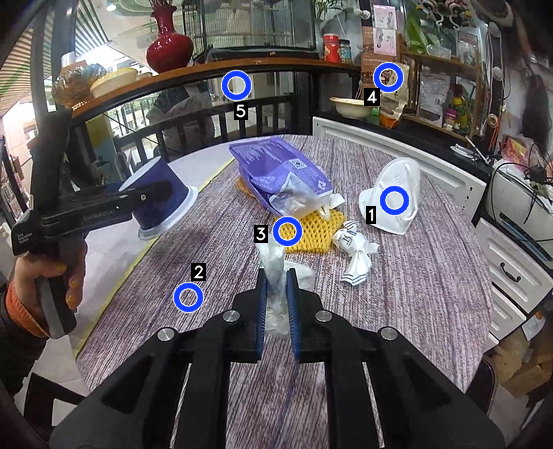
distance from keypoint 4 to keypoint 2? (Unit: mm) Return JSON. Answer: {"result_mm": 1094}
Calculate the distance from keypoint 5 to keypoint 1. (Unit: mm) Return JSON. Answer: {"result_mm": 1420}
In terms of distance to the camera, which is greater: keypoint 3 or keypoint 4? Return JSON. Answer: {"result": "keypoint 4"}
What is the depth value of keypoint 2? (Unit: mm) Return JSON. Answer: {"result_mm": 218}
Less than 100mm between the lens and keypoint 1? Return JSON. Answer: {"result": false}
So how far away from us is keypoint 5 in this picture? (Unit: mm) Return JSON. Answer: {"result_mm": 1241}
